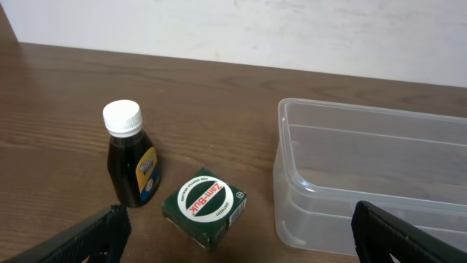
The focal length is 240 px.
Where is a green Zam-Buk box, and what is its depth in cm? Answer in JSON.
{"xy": [206, 206], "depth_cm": 23.2}
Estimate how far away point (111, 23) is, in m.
0.54
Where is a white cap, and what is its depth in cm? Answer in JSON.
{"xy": [122, 118], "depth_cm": 19.7}
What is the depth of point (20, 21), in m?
0.55
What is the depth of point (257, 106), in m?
0.44
